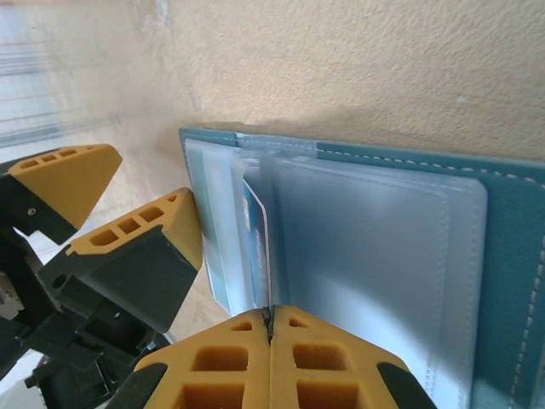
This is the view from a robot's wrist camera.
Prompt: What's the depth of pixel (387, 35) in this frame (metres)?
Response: I'd say 0.074 m.

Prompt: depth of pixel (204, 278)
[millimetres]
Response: 230 mm, roughly.

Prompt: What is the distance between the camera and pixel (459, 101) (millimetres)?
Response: Close to 67 mm.

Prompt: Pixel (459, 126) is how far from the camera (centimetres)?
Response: 6.8 cm.

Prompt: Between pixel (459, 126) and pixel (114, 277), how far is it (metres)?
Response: About 0.129 m, straight-line.

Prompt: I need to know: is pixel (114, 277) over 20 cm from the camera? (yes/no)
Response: no

